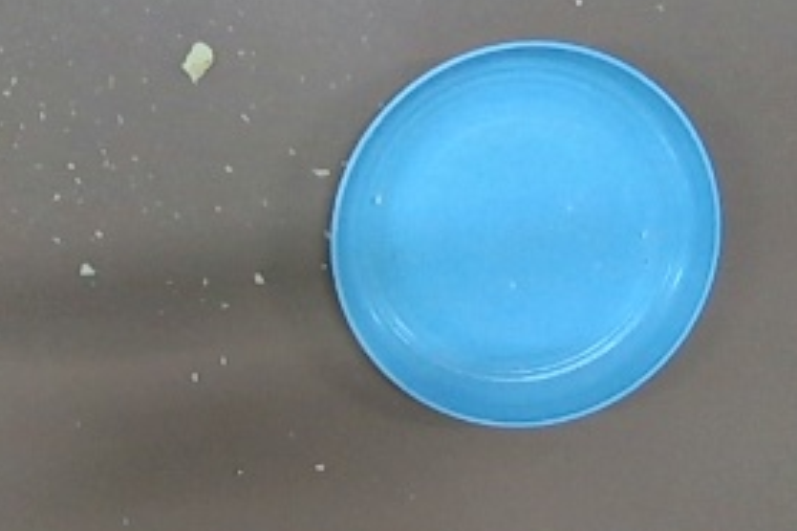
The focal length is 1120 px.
Must the blue plate at x=526, y=213 go left or right to be in the horizontal centre of the picture?

left

At a 10cm opening, is the blue plate at x=526, y=213 narrow enough for the gripper fingers?

nope

